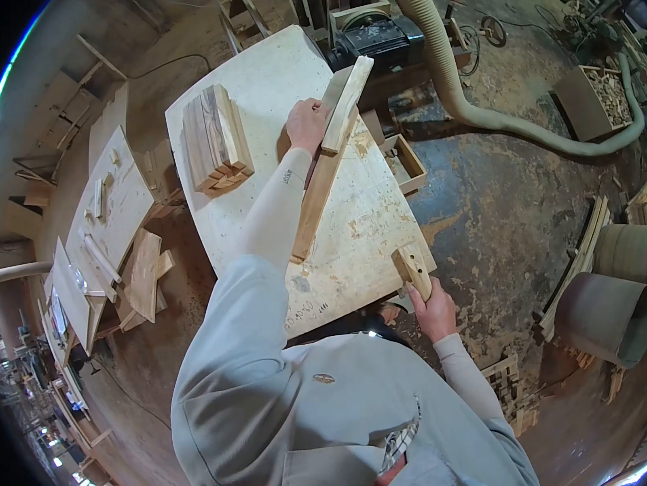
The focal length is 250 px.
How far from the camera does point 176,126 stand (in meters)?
0.618

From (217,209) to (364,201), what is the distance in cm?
37.2

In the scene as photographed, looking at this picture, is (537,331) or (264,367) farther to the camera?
(537,331)

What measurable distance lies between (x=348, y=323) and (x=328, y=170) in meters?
0.991

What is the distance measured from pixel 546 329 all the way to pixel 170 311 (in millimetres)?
2984

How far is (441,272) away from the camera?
4.593 feet

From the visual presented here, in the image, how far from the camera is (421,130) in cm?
140.1

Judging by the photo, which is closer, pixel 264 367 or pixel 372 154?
pixel 264 367

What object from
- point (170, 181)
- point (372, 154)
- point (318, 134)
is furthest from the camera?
point (170, 181)

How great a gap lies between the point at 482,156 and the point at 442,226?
22.63 inches

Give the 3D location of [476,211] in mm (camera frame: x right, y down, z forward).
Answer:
(965, -203, 1359)

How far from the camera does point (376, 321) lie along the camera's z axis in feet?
4.559

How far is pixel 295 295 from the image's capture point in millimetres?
586

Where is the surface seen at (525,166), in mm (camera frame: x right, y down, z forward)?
(1422, -560, 1277)

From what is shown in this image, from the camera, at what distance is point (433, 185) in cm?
140.1

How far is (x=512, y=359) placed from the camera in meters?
1.238

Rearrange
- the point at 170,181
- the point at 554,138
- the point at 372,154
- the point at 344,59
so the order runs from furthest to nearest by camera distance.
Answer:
1. the point at 554,138
2. the point at 170,181
3. the point at 344,59
4. the point at 372,154

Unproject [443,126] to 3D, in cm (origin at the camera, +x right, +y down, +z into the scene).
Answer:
(76.9, -77.2, 136.3)

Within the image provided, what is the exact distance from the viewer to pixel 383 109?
3.840 ft

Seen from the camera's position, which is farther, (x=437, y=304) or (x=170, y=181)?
(x=170, y=181)

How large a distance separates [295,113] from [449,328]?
0.568 metres

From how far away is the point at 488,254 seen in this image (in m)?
1.353

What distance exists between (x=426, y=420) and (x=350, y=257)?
38.8cm
